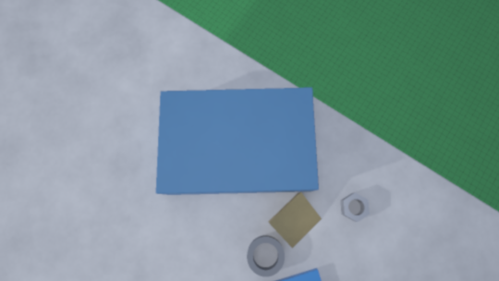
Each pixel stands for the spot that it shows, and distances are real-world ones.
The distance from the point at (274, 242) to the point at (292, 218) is 37 millimeters.
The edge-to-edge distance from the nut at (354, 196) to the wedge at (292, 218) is 27 millimeters.
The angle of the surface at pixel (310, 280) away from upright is 90°.
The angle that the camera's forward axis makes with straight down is 11°.
